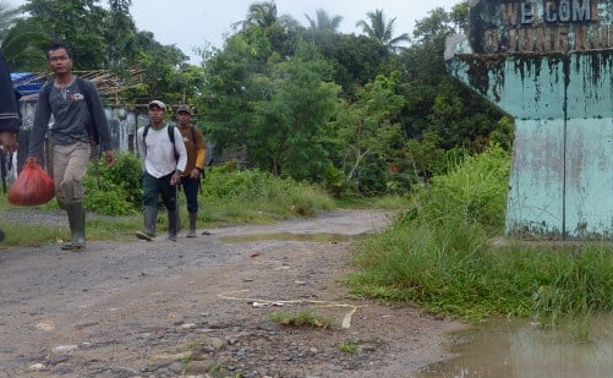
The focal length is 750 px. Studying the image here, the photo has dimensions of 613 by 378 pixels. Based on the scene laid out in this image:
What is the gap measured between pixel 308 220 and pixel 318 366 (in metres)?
11.5

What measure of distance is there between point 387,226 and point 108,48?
75.7ft

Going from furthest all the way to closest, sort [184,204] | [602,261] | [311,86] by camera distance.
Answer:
1. [311,86]
2. [184,204]
3. [602,261]

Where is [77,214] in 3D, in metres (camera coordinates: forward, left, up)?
(6.71, 1.99, -0.22)

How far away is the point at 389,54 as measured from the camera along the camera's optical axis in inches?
1377

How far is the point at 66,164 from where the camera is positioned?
657 centimetres

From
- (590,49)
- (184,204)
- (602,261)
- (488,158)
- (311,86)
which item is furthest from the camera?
(311,86)

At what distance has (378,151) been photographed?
24.4 m

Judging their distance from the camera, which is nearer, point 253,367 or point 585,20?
point 253,367

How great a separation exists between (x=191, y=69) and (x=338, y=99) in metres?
5.11

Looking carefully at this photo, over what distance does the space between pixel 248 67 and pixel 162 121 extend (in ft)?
46.7

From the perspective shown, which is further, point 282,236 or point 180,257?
point 282,236

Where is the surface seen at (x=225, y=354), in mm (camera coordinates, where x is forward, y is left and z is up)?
(3328, 349, -717)

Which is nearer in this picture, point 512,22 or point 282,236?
point 512,22

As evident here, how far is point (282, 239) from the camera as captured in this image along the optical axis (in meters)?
9.31

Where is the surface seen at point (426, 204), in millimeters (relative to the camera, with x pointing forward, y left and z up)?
(6506, -1047, -139)

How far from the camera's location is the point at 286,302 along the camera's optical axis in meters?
4.32

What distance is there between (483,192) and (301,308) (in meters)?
3.35

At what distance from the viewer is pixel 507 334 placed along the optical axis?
386 cm

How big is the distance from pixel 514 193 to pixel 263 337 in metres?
3.06

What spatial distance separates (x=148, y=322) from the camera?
3887 millimetres

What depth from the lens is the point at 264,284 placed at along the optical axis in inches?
194

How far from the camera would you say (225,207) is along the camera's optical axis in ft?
45.5
